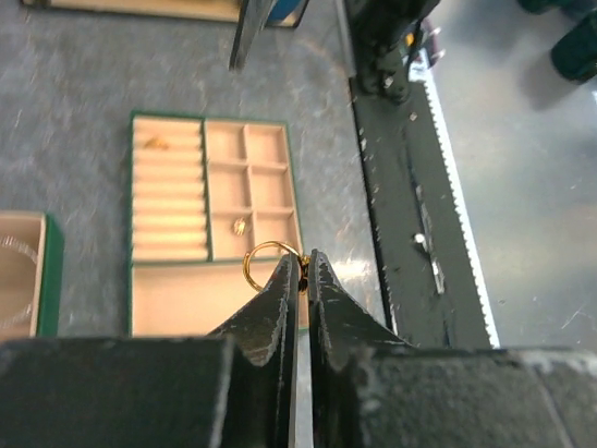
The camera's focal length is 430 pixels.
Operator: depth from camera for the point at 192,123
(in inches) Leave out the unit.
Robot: 16.4
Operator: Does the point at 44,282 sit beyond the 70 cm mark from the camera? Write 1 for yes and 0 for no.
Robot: 0
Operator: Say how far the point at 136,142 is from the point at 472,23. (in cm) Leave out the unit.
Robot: 55.7
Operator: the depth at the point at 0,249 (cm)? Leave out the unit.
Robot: 33.7
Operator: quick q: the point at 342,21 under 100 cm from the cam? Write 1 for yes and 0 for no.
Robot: 1
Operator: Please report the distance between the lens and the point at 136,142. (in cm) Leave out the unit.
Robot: 39.3
